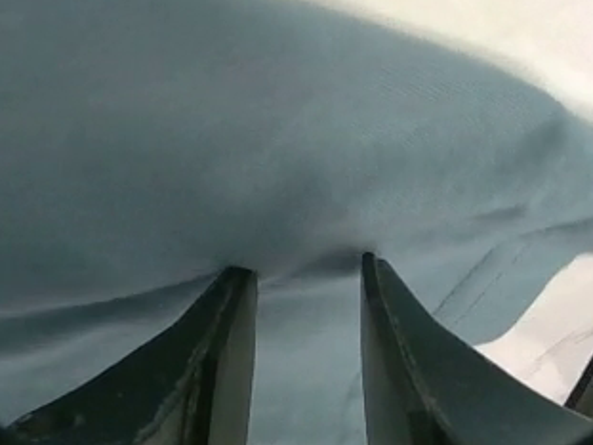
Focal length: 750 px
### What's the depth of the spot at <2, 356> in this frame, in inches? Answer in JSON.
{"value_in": 5.9}

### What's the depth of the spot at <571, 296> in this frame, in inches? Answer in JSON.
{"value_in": 8.5}

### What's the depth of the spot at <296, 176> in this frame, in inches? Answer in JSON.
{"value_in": 5.2}

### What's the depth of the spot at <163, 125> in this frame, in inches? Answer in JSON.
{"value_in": 4.6}

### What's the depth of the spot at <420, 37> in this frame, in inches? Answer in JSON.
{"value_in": 4.6}

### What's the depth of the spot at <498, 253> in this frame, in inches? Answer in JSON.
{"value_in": 7.0}

